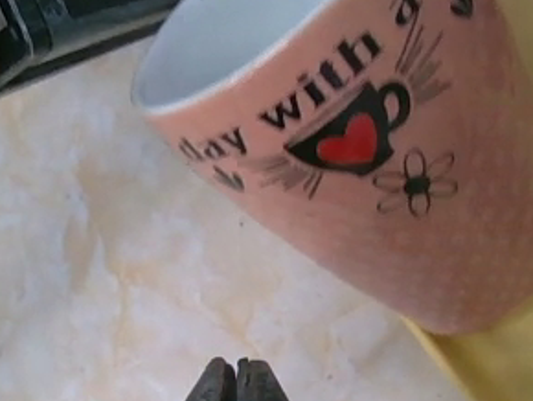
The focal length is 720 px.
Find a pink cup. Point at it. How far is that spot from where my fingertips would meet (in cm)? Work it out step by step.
Where the fingertips would meet: at (241, 371), depth ≈ 14.9 cm
Pink cup: at (379, 102), depth ≈ 11.1 cm
Ahead = object depth - fingertip depth = 11.1 - 14.9 = -3.8 cm
Right of the fingertips ≈ 2.2 cm
Down from the fingertips ≈ -4.6 cm
Distance = √(ahead² + right² + down²) = √((-3.8)² + 2.2² + (-4.6)²) = 6.4 cm
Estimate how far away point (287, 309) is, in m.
0.219
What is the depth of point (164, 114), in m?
0.113
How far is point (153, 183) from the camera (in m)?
0.250
